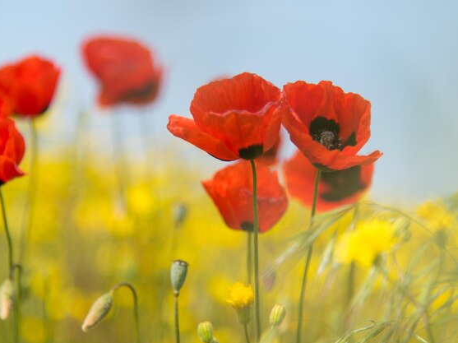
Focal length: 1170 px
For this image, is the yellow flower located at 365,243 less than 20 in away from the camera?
no
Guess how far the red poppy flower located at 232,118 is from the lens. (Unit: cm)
65.2 cm, roughly.
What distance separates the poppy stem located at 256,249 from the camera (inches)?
The poppy stem located at 256,249 sits about 26.6 in away.
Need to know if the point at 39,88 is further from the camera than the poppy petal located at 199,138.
yes
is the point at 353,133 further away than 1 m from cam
no
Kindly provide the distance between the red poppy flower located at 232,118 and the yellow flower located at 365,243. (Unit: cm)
Best guess: 10.3 cm.
